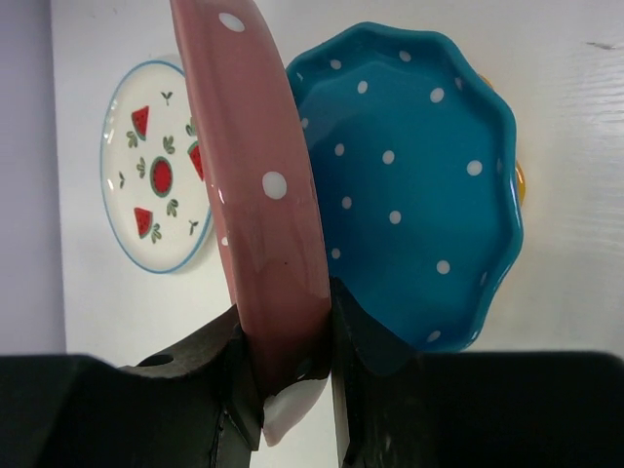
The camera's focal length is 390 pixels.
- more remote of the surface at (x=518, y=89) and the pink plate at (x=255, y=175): The surface at (x=518, y=89).
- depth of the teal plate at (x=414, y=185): 7.2 inches.
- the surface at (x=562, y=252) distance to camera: 7.3 inches.
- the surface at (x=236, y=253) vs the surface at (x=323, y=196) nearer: The surface at (x=236, y=253).
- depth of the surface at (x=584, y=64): 6.9 inches.
